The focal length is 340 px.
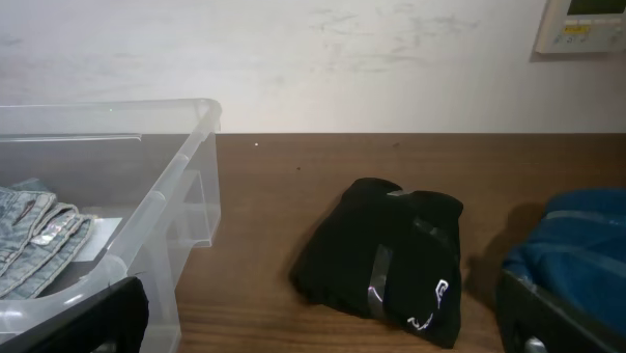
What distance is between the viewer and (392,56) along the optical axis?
565mm

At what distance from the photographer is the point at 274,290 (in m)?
0.314

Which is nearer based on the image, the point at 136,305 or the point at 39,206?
the point at 136,305

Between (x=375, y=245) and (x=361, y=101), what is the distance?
372 mm

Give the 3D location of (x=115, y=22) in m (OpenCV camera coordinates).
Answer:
(-0.327, -0.255, 0.542)

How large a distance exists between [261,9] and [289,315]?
1.499 feet

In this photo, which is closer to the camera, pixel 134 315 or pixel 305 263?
pixel 134 315

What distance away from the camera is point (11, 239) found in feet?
1.128

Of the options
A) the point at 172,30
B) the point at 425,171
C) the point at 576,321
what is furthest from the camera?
the point at 172,30

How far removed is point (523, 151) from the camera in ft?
1.856

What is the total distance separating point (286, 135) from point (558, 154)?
0.461 metres

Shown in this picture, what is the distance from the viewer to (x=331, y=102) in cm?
60.7

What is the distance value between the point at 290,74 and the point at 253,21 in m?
0.103

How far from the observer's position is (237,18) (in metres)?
0.536

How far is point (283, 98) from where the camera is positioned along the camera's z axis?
0.603 metres

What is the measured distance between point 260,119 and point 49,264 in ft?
1.280

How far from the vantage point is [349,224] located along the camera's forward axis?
0.319 meters

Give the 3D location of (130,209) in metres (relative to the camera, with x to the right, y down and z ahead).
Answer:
(-0.221, 0.039, 0.400)

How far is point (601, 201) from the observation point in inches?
13.04

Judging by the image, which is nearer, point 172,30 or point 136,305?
point 136,305

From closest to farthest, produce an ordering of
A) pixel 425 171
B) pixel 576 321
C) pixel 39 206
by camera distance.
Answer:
pixel 576 321
pixel 39 206
pixel 425 171

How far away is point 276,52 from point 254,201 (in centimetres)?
27.1

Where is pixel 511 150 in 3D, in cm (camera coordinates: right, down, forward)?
(33.4, -4.5, 56.9)
